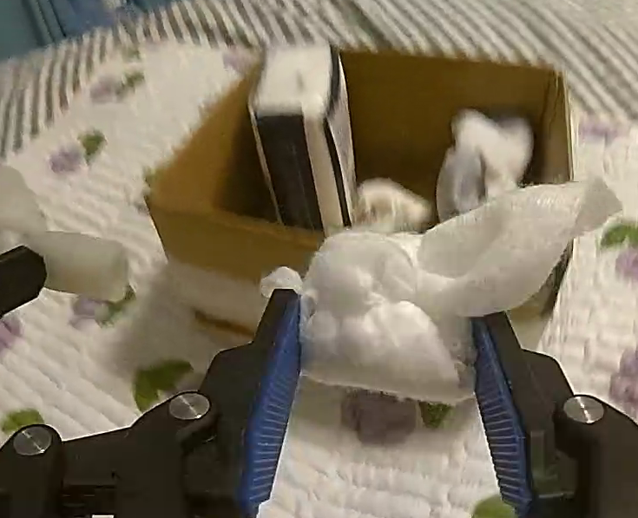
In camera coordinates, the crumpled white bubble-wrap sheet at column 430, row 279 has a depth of 4.2in.
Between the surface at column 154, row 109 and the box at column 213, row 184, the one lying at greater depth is the surface at column 154, row 109.
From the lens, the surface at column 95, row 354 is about 13.9in away.
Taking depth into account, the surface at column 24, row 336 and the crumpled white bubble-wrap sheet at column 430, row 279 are 15.0in apart.
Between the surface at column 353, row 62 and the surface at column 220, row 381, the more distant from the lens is the surface at column 353, row 62.
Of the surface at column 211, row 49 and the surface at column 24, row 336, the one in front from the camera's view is the surface at column 24, row 336.
